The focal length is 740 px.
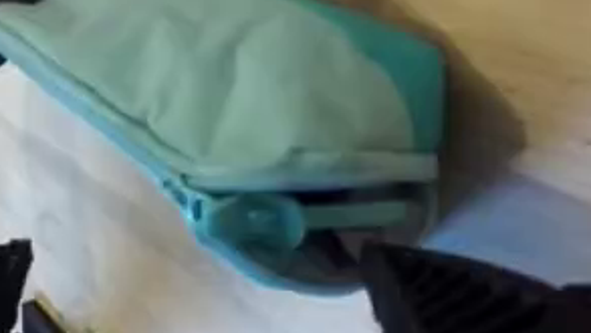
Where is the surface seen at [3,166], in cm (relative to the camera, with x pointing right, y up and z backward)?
(-25.6, 0.0, -61.9)

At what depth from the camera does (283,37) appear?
232mm

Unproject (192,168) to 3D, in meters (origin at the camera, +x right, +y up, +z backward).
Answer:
(-0.030, -0.001, -0.210)

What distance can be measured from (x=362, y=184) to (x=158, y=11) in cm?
10.4

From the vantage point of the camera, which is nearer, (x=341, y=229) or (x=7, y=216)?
(x=341, y=229)

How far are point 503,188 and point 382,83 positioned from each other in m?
0.054

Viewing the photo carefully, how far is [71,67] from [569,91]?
0.527 feet

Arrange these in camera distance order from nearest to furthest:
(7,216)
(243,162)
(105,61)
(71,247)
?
(243,162)
(105,61)
(71,247)
(7,216)

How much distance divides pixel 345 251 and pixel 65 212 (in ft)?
1.141

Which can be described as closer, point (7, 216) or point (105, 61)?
point (105, 61)

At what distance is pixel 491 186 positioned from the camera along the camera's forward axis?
0.811ft

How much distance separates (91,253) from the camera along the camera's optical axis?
1.635 feet

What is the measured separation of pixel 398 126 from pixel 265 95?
4.0 centimetres

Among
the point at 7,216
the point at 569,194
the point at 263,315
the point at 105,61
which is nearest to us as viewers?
the point at 569,194

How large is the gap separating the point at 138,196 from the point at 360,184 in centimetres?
24.6

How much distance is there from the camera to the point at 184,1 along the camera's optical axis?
0.870 ft

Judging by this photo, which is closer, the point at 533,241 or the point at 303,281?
the point at 303,281

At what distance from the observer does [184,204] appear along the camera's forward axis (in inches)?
8.46

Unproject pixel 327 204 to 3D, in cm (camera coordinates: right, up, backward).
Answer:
(0.9, -1.1, -21.6)

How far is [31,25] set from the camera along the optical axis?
0.952ft

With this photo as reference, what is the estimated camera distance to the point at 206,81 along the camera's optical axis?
22.9cm

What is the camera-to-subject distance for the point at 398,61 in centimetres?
23.2

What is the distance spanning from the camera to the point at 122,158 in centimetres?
44.0
